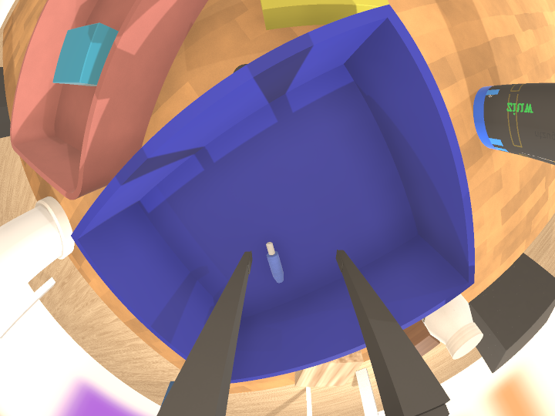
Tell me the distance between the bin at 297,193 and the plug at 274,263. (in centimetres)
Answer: Approx. 6.1 cm
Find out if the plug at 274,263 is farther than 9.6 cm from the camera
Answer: Yes
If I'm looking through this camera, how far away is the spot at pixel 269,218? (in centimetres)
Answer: Approx. 17.6 cm
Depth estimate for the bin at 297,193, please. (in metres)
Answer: Approx. 0.168 m
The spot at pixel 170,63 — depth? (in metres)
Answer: Approx. 0.134 m
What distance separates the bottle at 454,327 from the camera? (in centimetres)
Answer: Approx. 10.8 cm
